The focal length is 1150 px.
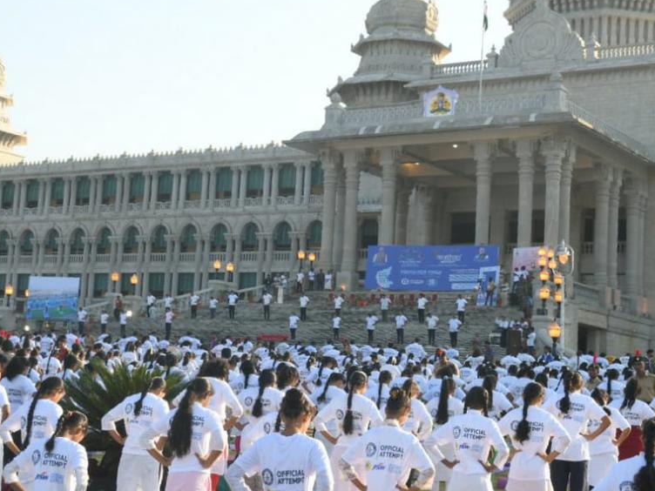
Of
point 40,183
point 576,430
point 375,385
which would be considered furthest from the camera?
point 40,183

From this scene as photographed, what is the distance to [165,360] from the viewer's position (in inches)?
750

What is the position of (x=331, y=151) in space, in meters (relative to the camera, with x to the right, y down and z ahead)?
(0.16, -3.93, 47.56)

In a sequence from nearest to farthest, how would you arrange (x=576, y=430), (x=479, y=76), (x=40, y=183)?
(x=576, y=430) → (x=479, y=76) → (x=40, y=183)

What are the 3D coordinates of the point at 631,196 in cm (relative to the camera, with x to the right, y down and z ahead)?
(1253, -202, 4689)

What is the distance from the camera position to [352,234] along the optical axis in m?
46.7

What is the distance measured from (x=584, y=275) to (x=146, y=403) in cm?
3949

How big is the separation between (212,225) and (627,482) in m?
58.7

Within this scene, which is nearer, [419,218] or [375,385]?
[375,385]

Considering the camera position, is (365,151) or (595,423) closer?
(595,423)

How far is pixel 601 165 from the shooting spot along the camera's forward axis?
4483 centimetres

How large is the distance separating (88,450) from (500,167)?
35.2 m

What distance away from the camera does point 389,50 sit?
191ft

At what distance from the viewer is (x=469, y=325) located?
38119 mm

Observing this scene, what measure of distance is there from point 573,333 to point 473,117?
9.10 metres

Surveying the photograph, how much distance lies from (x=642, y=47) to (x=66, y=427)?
44.4 meters

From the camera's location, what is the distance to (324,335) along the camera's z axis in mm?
39724

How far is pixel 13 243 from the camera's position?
72.1 m

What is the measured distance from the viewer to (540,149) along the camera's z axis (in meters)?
42.8

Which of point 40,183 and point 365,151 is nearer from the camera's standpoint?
point 365,151

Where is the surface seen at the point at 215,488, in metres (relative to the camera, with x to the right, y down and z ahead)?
(-1.23, 2.69, 12.77)

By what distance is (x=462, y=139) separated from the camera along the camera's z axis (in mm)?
43959

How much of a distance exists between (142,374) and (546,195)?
29.2 m
